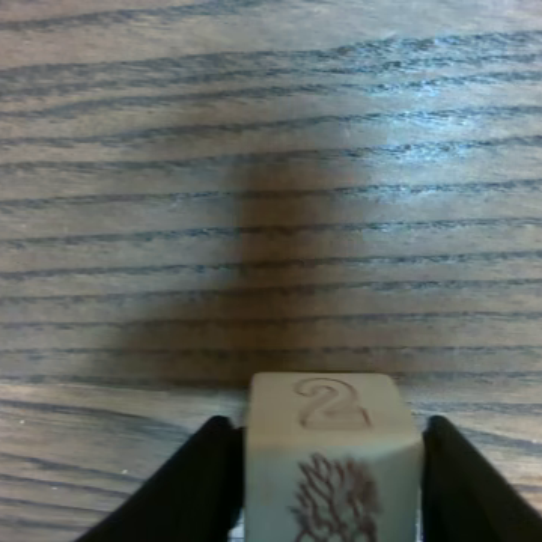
distance left right from fingers to the pale wooden cube at (333,449) (m)? Tell me briefly.
Answer: About 0.004 m to the right.
Quick one: depth of the pale wooden cube at (333,449) (m)? Tell me briefly.
Answer: Depth: 0.080 m.
